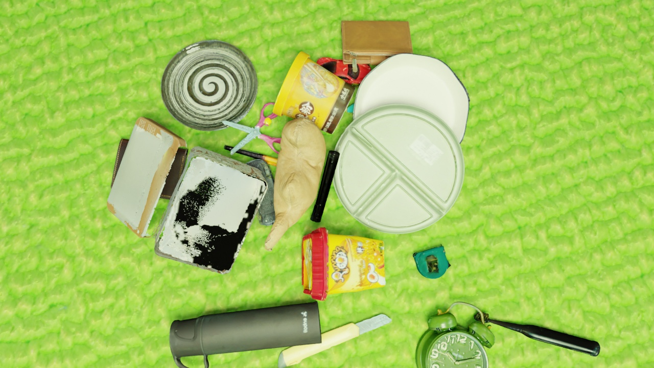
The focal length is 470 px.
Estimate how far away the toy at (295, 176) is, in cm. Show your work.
Opposite edges: (293, 119), (271, 249)
True size ≈ 22.1 cm
Apparent size = sqrt((293 - 271)^2 + (249 - 119)^2) = 132 px
Depth = focal length * true size / apparent size = 470 * 22.1 / 132 = 78.7 cm
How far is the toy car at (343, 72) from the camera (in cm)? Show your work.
Opposite edges: (317, 60), (365, 76)
True size ≈ 9.5 cm
Apparent size = sqrt((365 - 317)^2 + (76 - 60)^2) = 51 px
Depth = focal length * true size / apparent size = 470 * 9.5 / 51 = 87.5 cm
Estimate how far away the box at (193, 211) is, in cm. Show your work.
Opposite edges: (117, 158), (252, 221)
True size ≈ 24.5 cm
Apparent size = sqrt((252 - 117)^2 + (221 - 158)^2) = 149 px
Depth = focal length * true size / apparent size = 470 * 24.5 / 149 = 77.3 cm
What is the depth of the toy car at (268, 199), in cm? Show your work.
Opposite edges: (256, 158), (271, 225)
True size ≈ 12.1 cm
Apparent size = sqrt((271 - 256)^2 + (225 - 158)^2) = 69 px
Depth = focal length * true size / apparent size = 470 * 12.1 / 69 = 82.4 cm
